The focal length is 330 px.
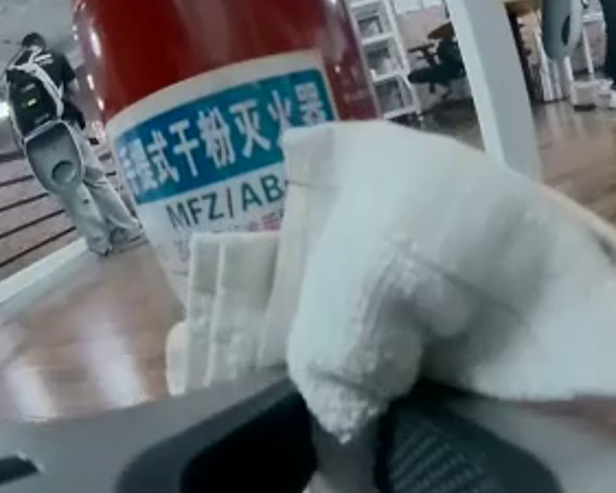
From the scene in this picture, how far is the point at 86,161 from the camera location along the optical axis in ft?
6.33

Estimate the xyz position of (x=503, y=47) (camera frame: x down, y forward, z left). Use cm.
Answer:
(-21.7, 28.3, -21.2)

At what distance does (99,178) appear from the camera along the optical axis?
2.03 metres

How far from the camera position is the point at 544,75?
1767 mm

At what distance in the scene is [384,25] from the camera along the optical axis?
11.225 ft

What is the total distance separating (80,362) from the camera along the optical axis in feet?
2.35

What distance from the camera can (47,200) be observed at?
97.84 inches

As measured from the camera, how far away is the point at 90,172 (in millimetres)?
1977

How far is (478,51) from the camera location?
0.29 m
